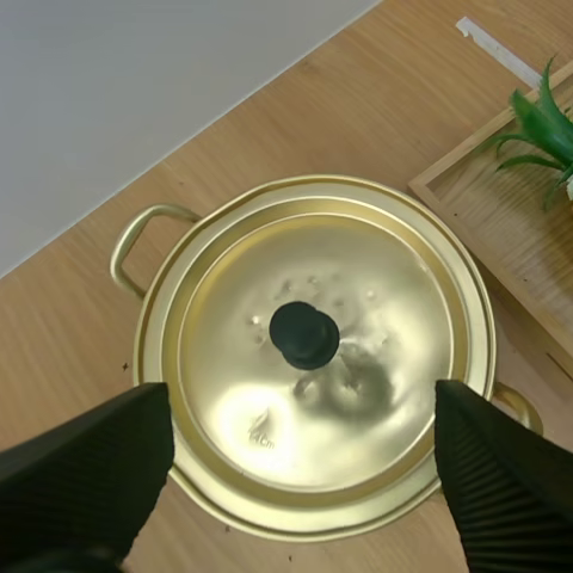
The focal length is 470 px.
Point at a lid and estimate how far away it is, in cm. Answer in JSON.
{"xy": [321, 418], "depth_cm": 20.7}
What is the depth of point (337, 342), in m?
0.211
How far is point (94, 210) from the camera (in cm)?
34.3
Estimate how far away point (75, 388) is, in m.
0.303
